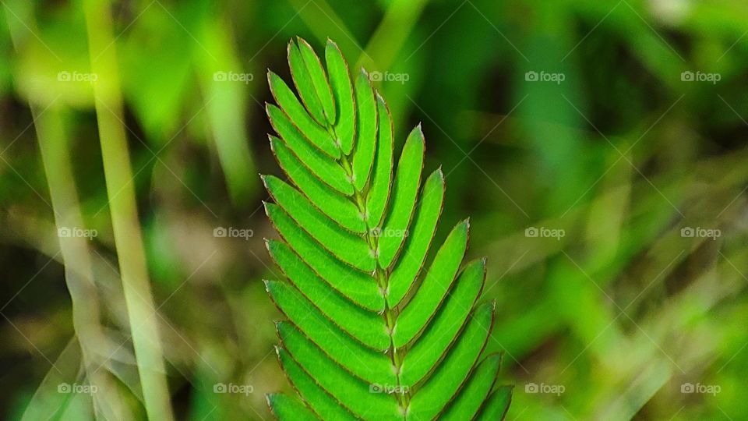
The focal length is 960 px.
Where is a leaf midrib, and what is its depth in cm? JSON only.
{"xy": [379, 277], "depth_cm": 6.7}
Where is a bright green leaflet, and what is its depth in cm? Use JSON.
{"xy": [402, 197], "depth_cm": 6.7}
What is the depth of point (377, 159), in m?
0.066
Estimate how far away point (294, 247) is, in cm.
6.7
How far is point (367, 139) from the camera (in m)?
0.066
